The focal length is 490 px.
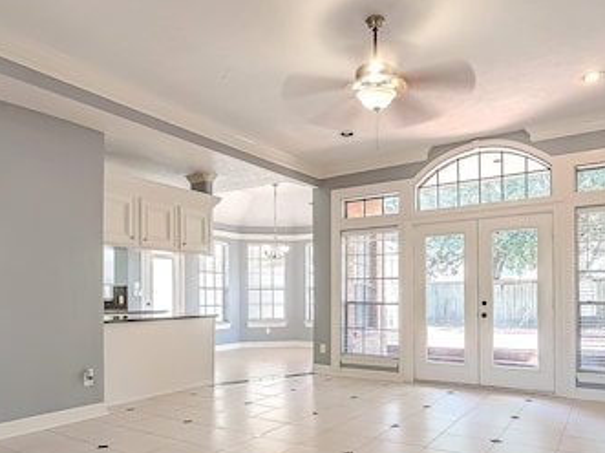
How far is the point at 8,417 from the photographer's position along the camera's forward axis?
404cm

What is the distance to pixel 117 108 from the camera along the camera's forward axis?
179 inches

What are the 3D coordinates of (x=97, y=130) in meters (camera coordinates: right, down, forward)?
(-2.06, -0.95, 4.97)

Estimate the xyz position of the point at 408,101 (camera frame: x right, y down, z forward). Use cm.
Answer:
(102, -118, 474)

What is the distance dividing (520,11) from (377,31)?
37.2 inches

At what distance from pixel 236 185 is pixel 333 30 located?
4421 mm

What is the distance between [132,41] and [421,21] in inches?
82.7

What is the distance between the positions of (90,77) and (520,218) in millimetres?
4760

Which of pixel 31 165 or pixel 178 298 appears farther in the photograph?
pixel 178 298

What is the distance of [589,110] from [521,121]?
0.65 m

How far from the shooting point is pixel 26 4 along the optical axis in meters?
3.25

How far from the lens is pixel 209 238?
6.63 metres

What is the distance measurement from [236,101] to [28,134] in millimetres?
1904

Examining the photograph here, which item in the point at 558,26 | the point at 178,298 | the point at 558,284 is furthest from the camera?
the point at 178,298

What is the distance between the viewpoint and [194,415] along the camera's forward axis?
4.69m

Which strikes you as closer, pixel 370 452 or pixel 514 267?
pixel 370 452

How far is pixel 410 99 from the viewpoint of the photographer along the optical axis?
4.69 m

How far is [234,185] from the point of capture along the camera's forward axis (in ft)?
25.3

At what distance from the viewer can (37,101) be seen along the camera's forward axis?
4.22 metres

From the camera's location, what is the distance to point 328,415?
4.68 meters

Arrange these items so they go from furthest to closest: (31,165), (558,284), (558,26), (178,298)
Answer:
(178,298)
(558,284)
(31,165)
(558,26)

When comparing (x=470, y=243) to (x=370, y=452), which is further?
(x=470, y=243)

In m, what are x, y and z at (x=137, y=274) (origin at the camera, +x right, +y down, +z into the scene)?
(-2.95, 0.89, 8.69)
